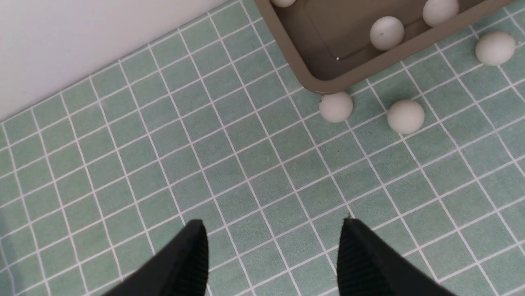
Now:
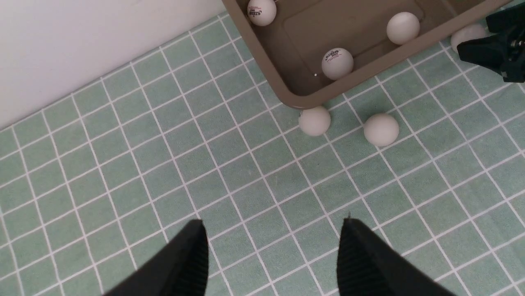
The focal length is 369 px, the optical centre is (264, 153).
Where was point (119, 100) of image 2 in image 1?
[136, 83]
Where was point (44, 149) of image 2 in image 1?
[63, 132]
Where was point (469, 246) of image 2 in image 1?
[494, 238]
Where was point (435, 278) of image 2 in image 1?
[457, 270]
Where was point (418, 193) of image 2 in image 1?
[442, 183]
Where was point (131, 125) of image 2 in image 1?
[148, 109]
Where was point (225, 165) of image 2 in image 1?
[243, 151]
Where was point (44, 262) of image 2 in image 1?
[64, 243]
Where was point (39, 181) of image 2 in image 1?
[58, 163]
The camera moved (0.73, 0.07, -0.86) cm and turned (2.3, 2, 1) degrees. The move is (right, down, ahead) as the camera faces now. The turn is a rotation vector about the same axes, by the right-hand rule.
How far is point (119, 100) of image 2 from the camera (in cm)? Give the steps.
Match in image 1: (136, 83)
Lens distortion: small
Corrected for the turn = (136, 83) rotated by (-2.3, -2, -1) degrees = (121, 100)
Parallax in x = 121 − 119 = 2 px, too small to triangulate
Estimated depth ≈ 52.8 cm
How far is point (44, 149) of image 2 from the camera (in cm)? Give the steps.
Match in image 1: (63, 132)
Lens distortion: small
Corrected for the turn = (63, 132) rotated by (-2.3, -2, -1) degrees = (46, 150)
Parallax in x = 46 − 44 = 2 px, too small to triangulate
Estimated depth ≈ 52.1 cm
